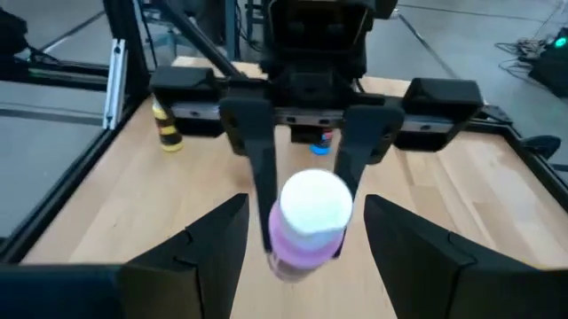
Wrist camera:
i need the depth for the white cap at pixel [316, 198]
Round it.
11 cm, roughly.
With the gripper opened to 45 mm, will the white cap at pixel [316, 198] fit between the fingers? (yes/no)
yes
